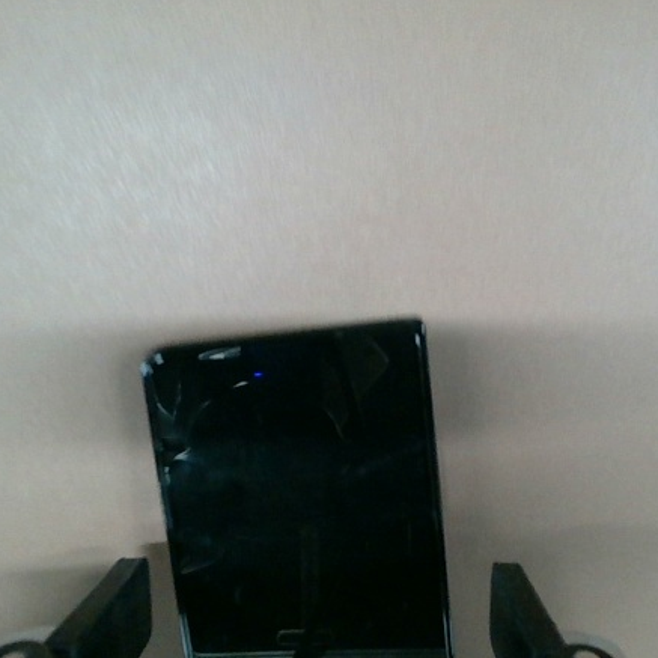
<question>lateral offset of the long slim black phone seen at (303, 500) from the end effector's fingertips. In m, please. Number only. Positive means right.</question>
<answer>-0.003</answer>
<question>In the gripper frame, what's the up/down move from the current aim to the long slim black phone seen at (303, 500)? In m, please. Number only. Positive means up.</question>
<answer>+0.028</answer>
